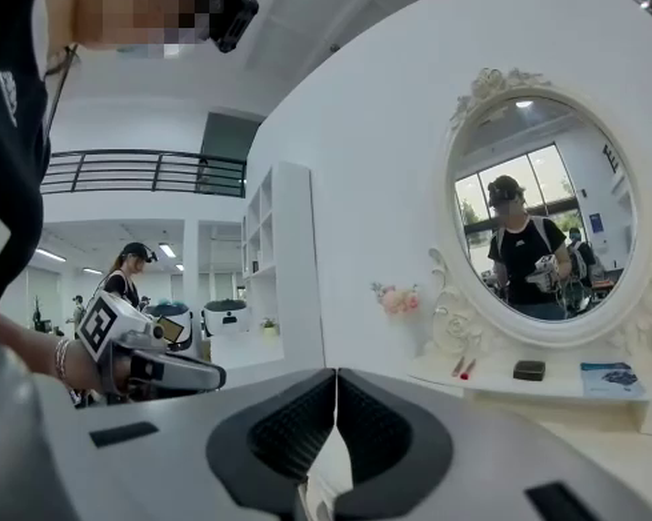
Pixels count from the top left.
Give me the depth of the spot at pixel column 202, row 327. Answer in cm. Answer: 262.6
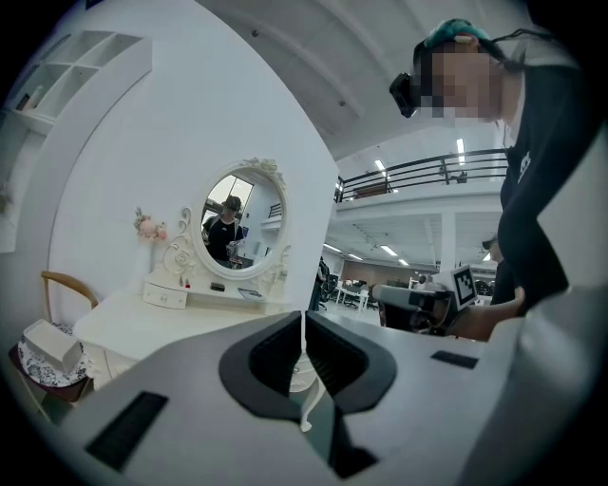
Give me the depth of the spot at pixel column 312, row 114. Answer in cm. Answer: 334.6
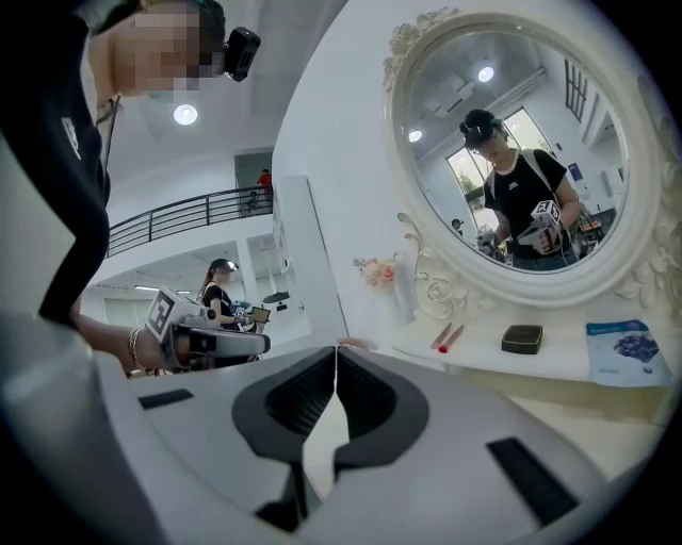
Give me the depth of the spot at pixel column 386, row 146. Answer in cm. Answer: 38.2
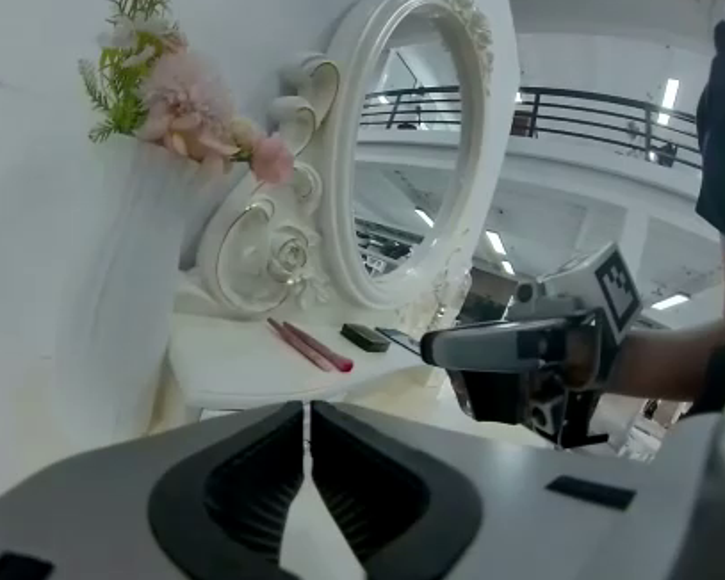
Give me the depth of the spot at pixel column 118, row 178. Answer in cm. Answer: 10.8
